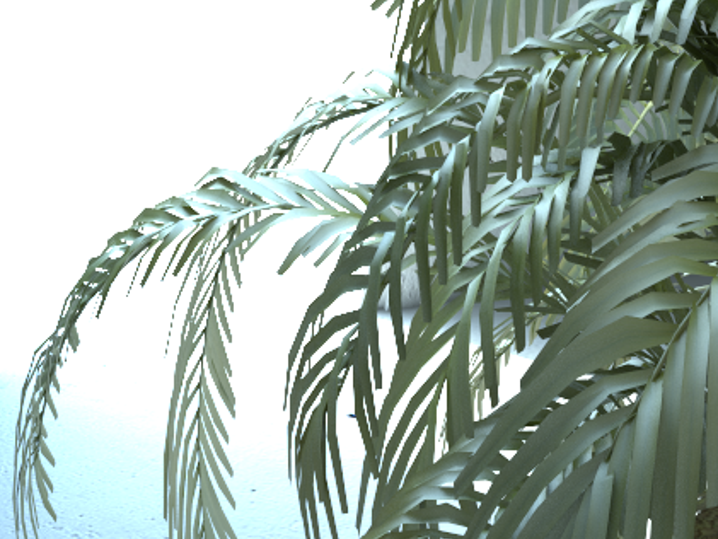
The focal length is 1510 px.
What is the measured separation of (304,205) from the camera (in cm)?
114

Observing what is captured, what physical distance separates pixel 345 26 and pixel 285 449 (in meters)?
0.77

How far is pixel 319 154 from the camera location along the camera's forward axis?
279 cm

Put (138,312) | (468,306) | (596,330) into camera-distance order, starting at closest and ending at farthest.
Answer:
(596,330), (468,306), (138,312)

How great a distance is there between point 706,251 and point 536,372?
118mm

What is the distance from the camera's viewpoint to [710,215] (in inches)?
35.7

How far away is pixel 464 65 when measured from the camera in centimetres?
227

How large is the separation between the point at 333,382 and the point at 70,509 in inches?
45.4

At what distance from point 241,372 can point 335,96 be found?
122 cm

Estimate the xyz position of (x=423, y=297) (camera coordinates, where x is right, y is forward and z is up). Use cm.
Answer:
(4, 89, -2)

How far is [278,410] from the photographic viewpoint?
7.46ft

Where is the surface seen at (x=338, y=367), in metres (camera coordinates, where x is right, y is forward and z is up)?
(-0.01, 0.91, -0.06)

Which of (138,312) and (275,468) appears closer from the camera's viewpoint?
(275,468)

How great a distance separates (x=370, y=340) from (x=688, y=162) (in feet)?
0.75

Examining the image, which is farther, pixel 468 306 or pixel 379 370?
pixel 468 306

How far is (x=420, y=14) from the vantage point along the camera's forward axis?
126 cm

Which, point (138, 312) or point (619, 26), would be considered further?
point (138, 312)

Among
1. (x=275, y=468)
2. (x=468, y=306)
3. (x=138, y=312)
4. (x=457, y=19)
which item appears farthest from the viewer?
(x=138, y=312)

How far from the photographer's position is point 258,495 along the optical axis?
78.3 inches

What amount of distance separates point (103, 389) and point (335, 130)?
25.0 inches

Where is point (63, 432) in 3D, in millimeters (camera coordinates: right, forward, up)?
(-441, 2231, -245)

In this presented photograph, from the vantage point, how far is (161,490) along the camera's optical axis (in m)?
2.02

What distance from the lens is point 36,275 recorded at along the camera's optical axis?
2.84 meters
